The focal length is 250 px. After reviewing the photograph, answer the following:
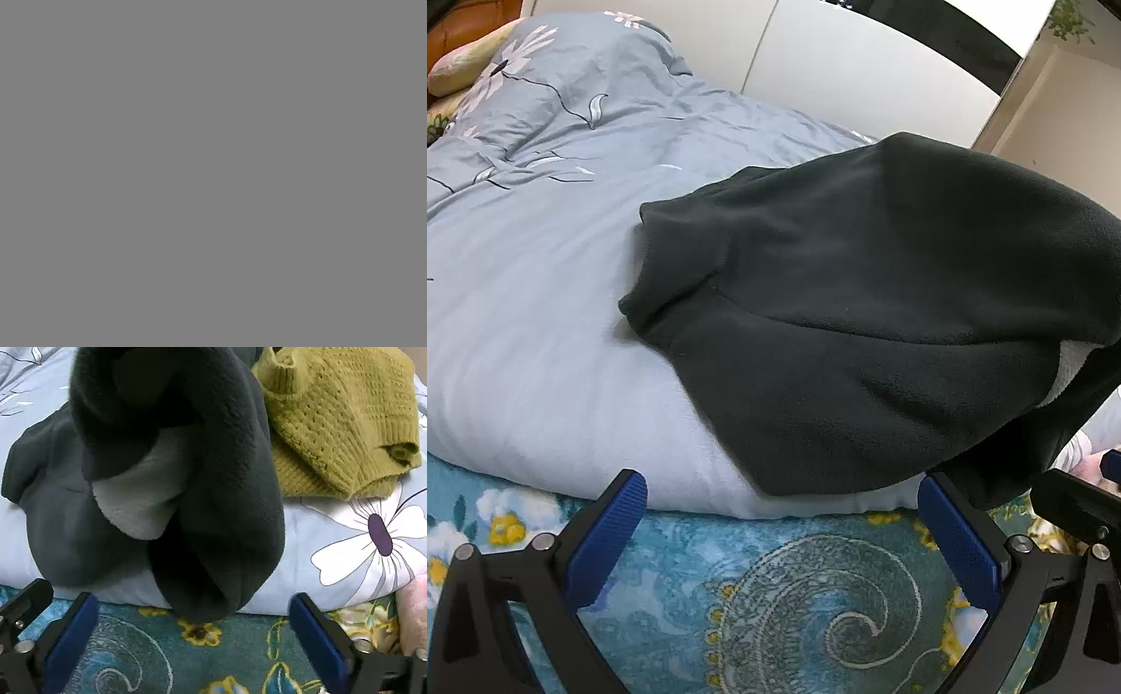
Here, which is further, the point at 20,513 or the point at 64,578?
the point at 20,513

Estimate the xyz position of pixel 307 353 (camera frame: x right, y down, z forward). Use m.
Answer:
(0.095, -0.160, 0.182)

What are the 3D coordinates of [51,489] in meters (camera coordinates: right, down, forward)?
(-0.158, -0.032, 0.200)

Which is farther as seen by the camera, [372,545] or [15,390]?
[15,390]

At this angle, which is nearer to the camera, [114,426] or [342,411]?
[114,426]

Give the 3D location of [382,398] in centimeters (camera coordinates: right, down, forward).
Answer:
(19.4, -13.7, 20.1)

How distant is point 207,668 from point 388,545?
0.738ft

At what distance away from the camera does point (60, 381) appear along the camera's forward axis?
1.172 feet

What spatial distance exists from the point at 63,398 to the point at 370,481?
0.457m

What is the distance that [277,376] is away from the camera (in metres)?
0.172

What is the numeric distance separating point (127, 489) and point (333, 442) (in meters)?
0.180

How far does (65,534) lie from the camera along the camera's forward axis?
0.175 meters

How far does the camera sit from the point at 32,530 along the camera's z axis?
7.67 inches

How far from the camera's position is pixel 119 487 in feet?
0.292

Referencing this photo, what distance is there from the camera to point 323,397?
0.184 metres

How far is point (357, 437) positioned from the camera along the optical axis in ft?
0.629

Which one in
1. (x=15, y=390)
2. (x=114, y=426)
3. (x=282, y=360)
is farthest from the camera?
(x=15, y=390)

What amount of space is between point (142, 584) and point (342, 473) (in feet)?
0.650

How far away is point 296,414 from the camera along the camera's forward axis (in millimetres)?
189

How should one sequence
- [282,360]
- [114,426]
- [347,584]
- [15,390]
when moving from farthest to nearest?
[15,390], [347,584], [282,360], [114,426]

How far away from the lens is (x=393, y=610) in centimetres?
23.1

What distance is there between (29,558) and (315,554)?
283 mm

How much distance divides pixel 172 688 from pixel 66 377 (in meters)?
0.546
